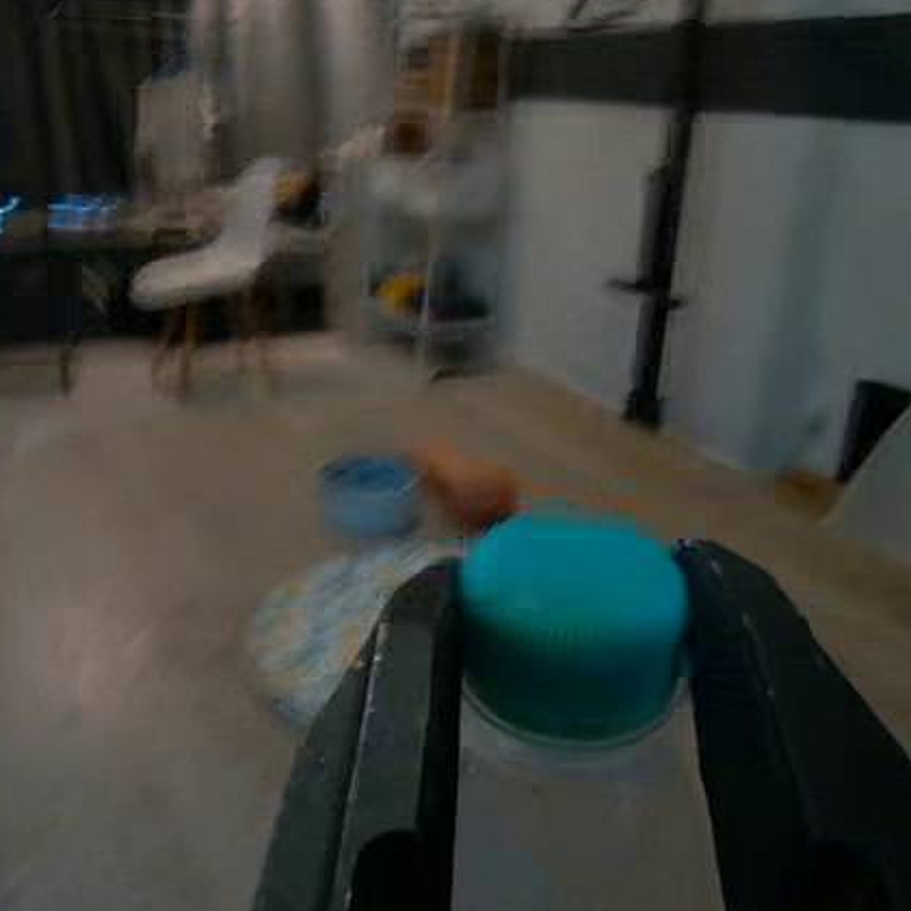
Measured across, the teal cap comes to 2.4 centimeters.
